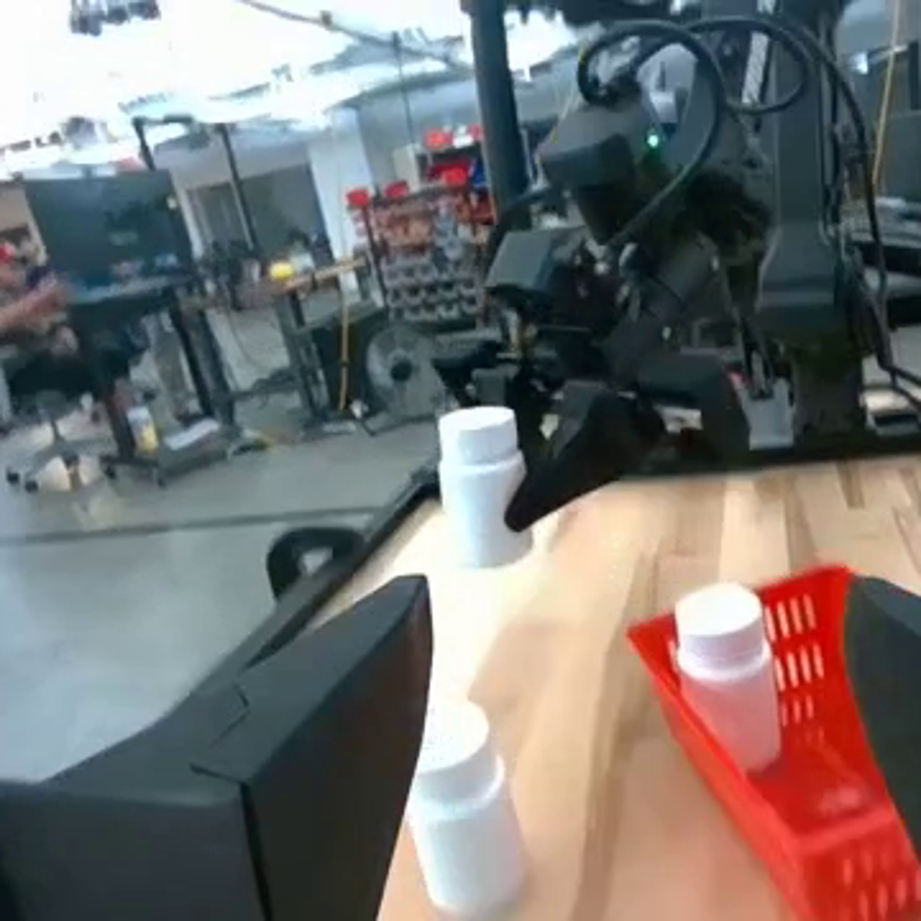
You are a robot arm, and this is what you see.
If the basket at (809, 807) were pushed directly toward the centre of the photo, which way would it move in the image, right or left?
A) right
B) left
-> B
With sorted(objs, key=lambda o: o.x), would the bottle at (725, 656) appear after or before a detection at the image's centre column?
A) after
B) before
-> A
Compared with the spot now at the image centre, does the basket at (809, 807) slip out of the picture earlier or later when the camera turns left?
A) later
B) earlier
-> B
